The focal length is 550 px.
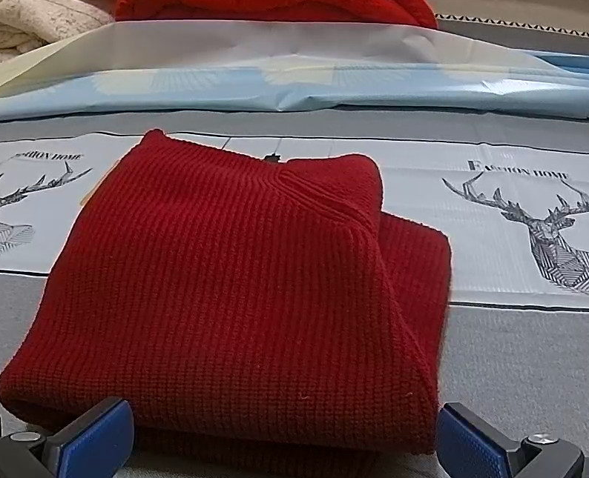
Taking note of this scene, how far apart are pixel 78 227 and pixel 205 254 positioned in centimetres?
10.7

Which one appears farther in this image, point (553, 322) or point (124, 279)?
point (553, 322)

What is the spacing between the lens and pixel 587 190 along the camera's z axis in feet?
1.850

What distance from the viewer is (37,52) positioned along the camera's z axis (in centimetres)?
89.8

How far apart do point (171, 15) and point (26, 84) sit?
291mm

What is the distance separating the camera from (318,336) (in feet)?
0.945

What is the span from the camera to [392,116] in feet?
2.485

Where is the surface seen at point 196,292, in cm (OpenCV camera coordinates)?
(-5.7, 3.1, 31.6)

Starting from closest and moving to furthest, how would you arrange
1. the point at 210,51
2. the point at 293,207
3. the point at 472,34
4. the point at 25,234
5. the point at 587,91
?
1. the point at 293,207
2. the point at 25,234
3. the point at 587,91
4. the point at 210,51
5. the point at 472,34

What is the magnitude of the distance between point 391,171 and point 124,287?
14.74 inches

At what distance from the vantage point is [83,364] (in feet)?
0.945

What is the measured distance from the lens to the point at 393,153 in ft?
2.143

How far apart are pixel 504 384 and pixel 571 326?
0.090 m

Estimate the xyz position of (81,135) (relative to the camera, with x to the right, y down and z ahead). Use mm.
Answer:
(-306, -153, 754)

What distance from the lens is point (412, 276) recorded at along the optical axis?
1.319 ft

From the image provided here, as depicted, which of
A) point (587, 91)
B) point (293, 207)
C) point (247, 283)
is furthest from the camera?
point (587, 91)

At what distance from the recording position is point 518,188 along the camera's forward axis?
0.569 m

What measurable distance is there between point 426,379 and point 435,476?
7.0 centimetres

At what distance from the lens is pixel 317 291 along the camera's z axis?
1.020 feet

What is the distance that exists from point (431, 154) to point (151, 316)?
0.445m

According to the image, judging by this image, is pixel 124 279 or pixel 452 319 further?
pixel 452 319

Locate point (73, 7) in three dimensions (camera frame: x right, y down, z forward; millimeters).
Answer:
(-423, -453, 946)

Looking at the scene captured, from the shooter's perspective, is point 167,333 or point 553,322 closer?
point 167,333
